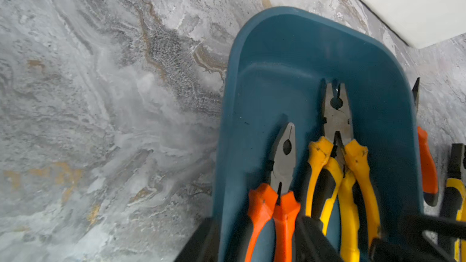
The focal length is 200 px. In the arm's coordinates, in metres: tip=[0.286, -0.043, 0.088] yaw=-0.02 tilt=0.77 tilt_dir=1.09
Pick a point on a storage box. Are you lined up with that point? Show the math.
Storage box: pixel (285, 48)
Going straight down, the gripper lands at: (221, 201)
Error right in the image ≈ 0.050 m
Error up in the image ≈ 0.124 m
Image right, in the arm's axes = (cos(yaw), sin(yaw)) = (cos(-0.02), sin(-0.02)) = (1.000, -0.020)
Image up, in the arm's axes = (-sin(yaw), cos(yaw)) = (0.020, 1.000)
Move = error right · image right + error up · image up = 0.050 · (1.000, -0.020) + 0.124 · (0.020, 1.000) = (0.052, 0.123) m
Goal = tip + move = (0.286, -0.043) + (0.052, 0.123) = (0.338, 0.080) m
Distance to move = √(0.052² + 0.123²) = 0.134 m
Lined up (within 0.02 m)? 0.134 ≥ 0.02, so no
